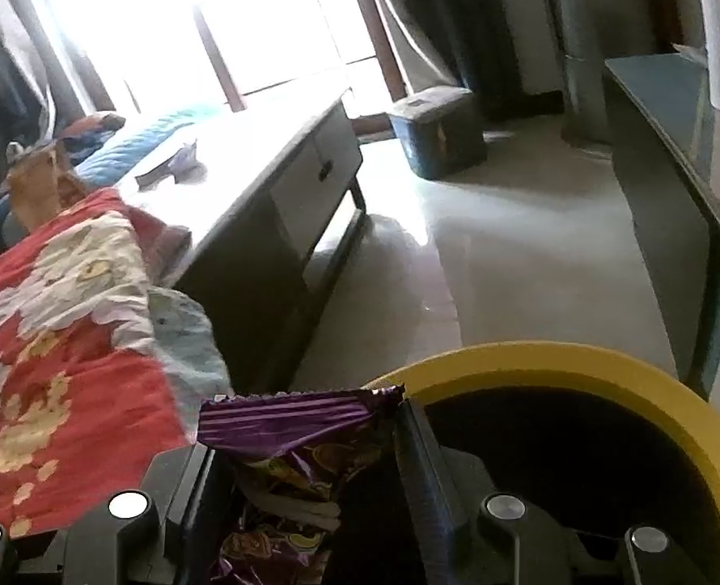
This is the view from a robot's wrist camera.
[request] Distance of pixel (346,76) from the lens?
Options: 2.2 meters | 3.7 meters | 1.3 meters
[reply] 2.2 meters
[request] Checking: how far is pixel (346,76) from pixel (486,256)?
Options: 0.2 meters | 1.4 meters | 0.4 meters | 0.7 meters
[reply] 1.4 meters
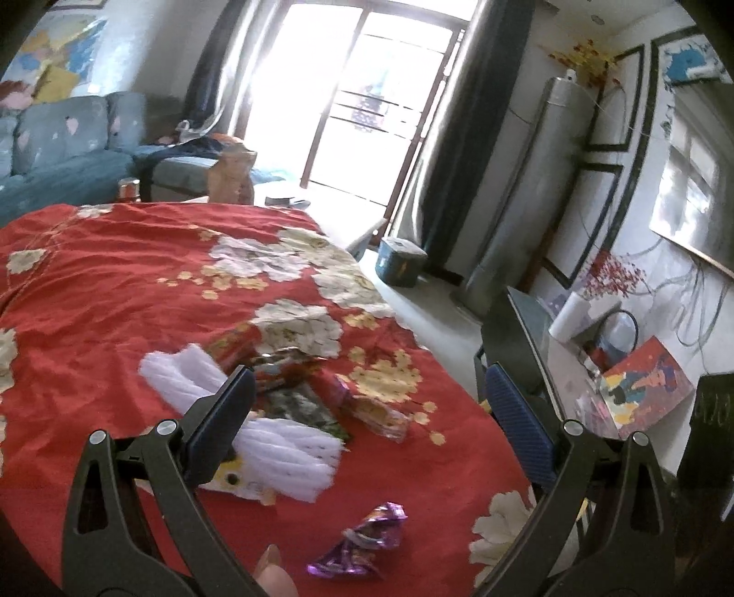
[request] Distance of pixel (453,107) from the lens?
Options: 1.5 meters | 0.8 meters
[reply] 1.5 meters
[request] Checking: how far is pixel (246,219) from pixel (418,401)?
Options: 0.5 meters | 0.8 meters
[reply] 0.5 meters
